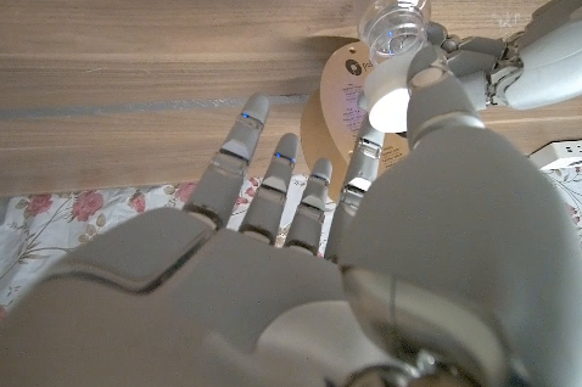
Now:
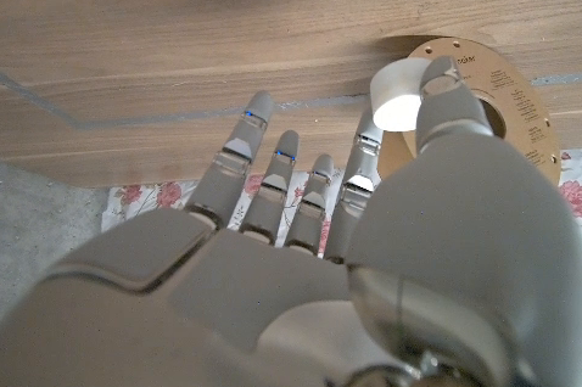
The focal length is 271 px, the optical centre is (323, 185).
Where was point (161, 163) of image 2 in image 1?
[77, 167]
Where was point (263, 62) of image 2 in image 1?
[190, 52]
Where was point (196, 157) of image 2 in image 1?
[120, 160]
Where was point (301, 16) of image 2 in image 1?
[226, 5]
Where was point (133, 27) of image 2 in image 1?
out of view
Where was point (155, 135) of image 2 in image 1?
[66, 131]
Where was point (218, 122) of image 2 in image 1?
[143, 118]
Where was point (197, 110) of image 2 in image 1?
[118, 102]
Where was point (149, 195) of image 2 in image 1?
[61, 205]
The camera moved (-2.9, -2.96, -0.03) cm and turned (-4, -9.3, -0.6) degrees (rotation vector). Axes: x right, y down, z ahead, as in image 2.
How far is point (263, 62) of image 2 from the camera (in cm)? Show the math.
Same point in image 1: (190, 52)
Lens distortion: small, but non-square pixels can throw off triangulation
Depth ≈ 32.3 cm
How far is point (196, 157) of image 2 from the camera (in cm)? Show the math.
Same point in image 1: (120, 160)
Lens distortion: small
With the camera's turn undone = (120, 160) rotated by (4, 9.3, 0.6) degrees = (181, 142)
Shift in x = 181 − 196 = -15 px
Pixels from centre = 181 − 323 = -142 px
Depth = (focal length × move right − pixels from centre × move ahead) ÷ shift = (271 × (-2.9) − (-142) × (-0.03)) ÷ (-15) = (-785.9 − 4.26) ÷ (-15) = -790.16 ÷ (-15) = 52.7 cm
